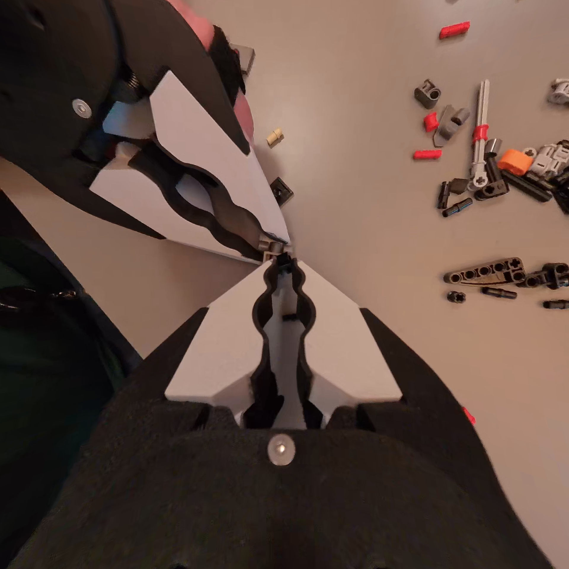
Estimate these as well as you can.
I want the one farther from the camera, the point at 191,335 or the point at 328,101.
Answer:
the point at 328,101
How far would I have to move to get from the point at 328,101 to the point at 191,327 in a straight line? A rough figure will do.
Answer:
17 centimeters
Which one is closer to the lens, the point at 467,299 or the point at 191,327, in this image?
Answer:
the point at 191,327
Okay, the point at 158,73 versus the point at 246,201: which one's closer to the camera?
Answer:
the point at 158,73
depth of the point at 520,451
A rough figure will do.
Answer:
15 centimeters
